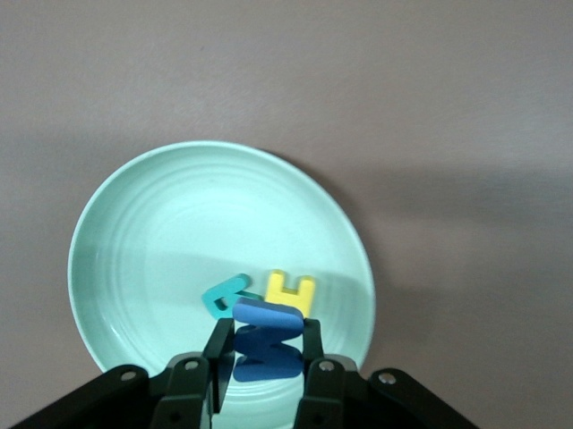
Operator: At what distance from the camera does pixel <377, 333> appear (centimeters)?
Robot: 23.5 cm
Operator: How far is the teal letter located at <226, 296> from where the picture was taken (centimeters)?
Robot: 23.0 cm
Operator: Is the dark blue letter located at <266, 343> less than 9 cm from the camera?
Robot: no
